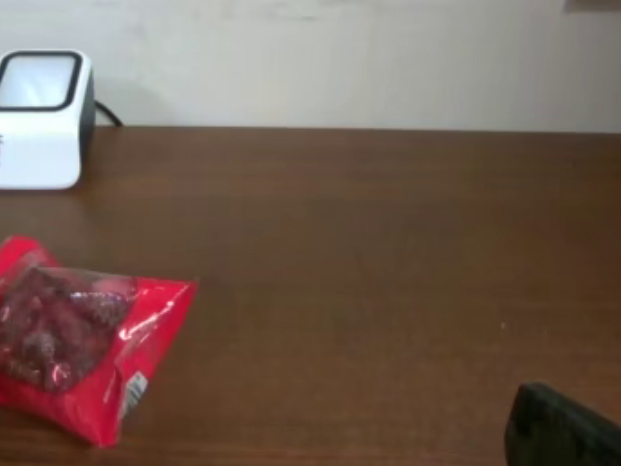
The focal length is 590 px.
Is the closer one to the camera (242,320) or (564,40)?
(242,320)

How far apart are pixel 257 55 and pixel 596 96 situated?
355 mm

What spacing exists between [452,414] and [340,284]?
11.5cm

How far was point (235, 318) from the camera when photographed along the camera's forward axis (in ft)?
1.195

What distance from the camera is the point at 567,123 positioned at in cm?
65.9

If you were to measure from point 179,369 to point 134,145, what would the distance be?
0.305 meters

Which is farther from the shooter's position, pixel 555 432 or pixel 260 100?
pixel 260 100

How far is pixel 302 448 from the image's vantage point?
0.958ft

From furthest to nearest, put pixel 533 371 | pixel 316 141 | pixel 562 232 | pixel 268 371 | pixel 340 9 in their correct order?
pixel 316 141
pixel 340 9
pixel 562 232
pixel 533 371
pixel 268 371

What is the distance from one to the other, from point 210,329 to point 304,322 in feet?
0.191

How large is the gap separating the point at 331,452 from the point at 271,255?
0.166 meters

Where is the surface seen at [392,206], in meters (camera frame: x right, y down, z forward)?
(0.066, -0.022, 0.501)

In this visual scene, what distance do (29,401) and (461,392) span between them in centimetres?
22.3

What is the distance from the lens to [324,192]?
0.513 metres

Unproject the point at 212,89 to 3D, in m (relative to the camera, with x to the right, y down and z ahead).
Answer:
(-0.102, -0.148, 0.590)

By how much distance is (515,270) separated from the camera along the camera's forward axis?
43.8cm

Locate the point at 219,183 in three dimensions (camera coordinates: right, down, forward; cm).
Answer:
(-8.1, -4.4, 51.0)

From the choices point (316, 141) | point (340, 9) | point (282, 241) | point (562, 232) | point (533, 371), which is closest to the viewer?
point (533, 371)

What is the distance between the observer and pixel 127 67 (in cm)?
56.6

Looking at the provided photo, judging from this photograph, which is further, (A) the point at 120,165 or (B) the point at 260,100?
(B) the point at 260,100

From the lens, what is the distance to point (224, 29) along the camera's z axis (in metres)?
0.557

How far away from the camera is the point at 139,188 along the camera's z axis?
49.0 cm

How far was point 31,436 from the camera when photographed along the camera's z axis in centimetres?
27.7
